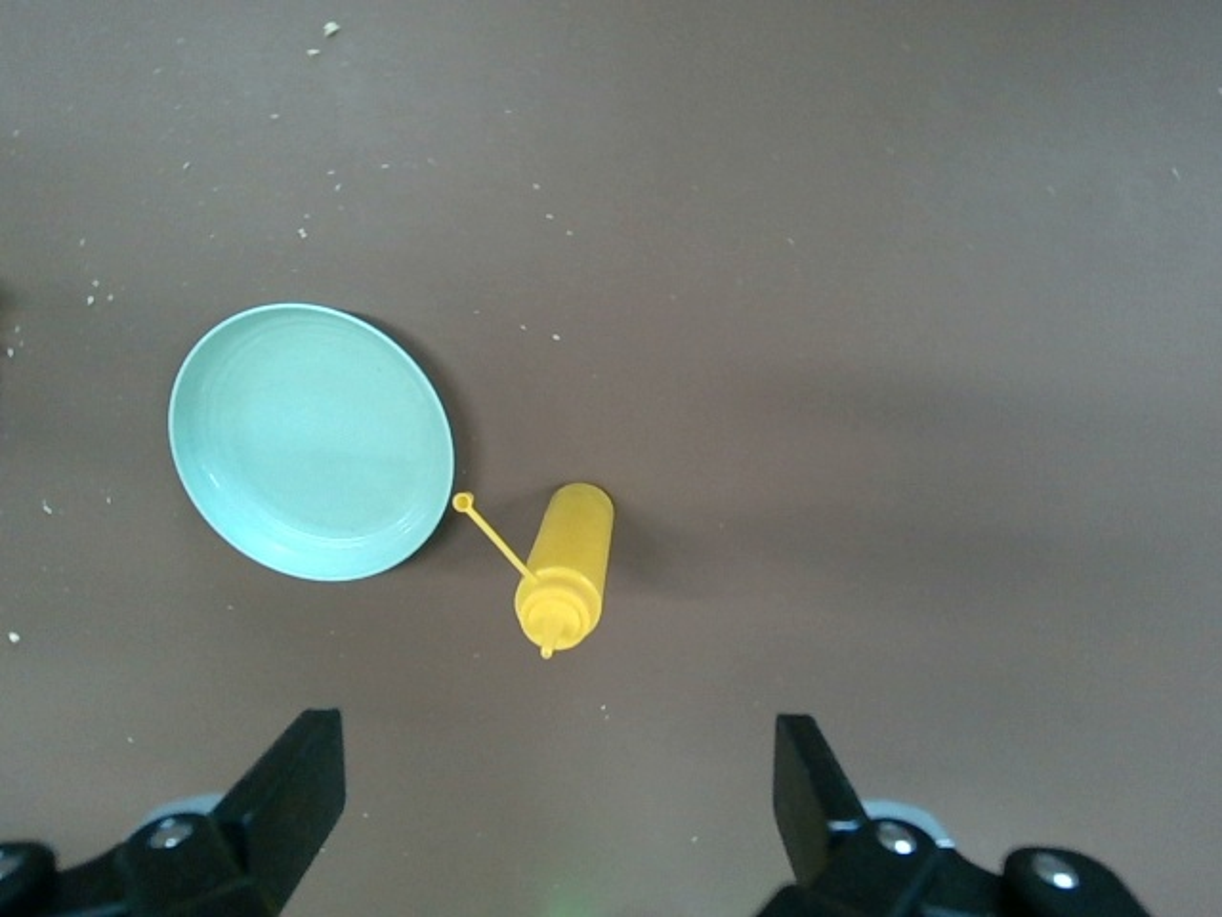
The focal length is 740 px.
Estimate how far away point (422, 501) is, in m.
0.528
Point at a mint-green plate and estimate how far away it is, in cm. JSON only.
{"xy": [312, 444], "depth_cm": 52.7}
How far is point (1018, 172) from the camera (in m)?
0.450
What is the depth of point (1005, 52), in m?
0.430
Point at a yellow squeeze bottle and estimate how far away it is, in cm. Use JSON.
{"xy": [558, 600], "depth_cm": 38.8}
